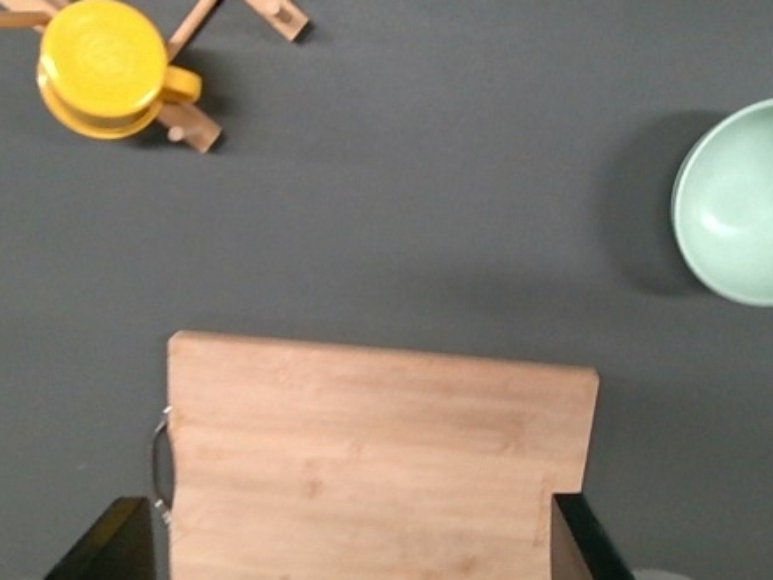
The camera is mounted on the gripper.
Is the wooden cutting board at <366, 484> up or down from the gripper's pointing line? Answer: down
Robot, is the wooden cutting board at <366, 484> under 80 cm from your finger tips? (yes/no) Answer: yes
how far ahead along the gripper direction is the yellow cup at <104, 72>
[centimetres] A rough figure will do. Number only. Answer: 24
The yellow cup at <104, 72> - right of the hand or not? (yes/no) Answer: no
